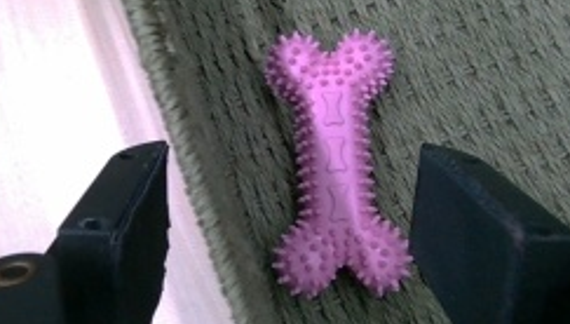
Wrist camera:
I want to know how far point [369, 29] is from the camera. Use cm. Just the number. 26.0
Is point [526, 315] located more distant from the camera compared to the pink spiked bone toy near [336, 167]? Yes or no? no
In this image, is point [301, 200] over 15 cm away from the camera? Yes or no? yes
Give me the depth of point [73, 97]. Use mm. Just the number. 266
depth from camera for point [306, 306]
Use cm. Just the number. 23.8
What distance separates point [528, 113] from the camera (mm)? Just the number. 251
